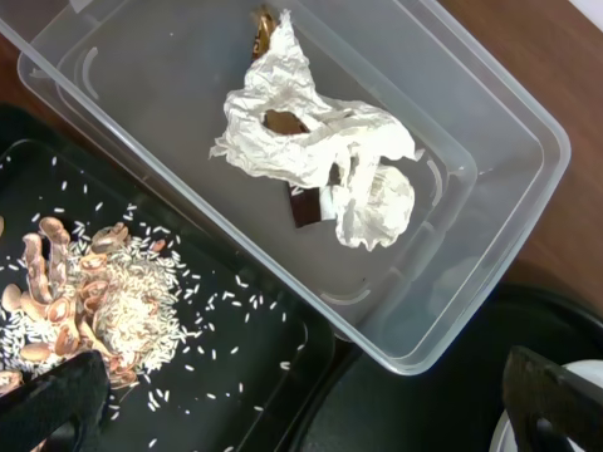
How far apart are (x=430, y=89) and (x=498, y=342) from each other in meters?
0.214

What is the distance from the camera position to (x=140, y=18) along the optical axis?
313 millimetres

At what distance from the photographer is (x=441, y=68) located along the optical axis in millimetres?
281

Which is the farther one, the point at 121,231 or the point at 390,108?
the point at 390,108

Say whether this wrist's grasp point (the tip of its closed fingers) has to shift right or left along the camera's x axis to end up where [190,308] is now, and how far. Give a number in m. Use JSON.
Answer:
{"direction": "left", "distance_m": 0.080}

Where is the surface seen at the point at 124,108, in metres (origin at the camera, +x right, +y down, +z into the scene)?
(-0.130, -0.086, 0.301)

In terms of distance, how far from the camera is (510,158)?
0.966ft

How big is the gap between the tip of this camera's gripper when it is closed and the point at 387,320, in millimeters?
205

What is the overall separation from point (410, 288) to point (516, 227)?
9.8 cm

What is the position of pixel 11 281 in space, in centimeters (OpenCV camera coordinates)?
(-19.1, 3.7, 27.0)

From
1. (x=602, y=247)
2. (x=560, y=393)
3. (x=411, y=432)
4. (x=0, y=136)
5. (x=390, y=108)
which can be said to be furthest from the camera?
(x=602, y=247)

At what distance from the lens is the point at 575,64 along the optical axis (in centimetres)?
40.0

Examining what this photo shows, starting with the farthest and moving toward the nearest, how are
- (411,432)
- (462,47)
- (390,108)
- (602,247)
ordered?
(602,247) → (390,108) → (411,432) → (462,47)

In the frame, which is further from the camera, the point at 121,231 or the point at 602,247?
the point at 602,247

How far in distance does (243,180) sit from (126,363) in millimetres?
151

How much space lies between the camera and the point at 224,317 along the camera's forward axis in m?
0.296

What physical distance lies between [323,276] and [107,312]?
0.501 feet

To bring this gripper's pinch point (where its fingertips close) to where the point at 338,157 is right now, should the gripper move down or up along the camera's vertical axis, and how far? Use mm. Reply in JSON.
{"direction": "up", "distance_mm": 80}

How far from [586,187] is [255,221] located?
0.318 m

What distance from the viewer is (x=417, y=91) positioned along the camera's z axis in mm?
322

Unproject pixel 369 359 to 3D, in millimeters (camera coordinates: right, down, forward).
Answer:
(53, 103, 311)

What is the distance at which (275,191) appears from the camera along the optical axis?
314mm

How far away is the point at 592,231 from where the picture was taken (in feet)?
1.236

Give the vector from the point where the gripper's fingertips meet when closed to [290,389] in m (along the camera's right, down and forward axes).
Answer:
(-0.008, 0.086, 0.203)

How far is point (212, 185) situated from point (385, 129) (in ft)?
0.429

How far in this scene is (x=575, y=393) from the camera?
0.231 ft
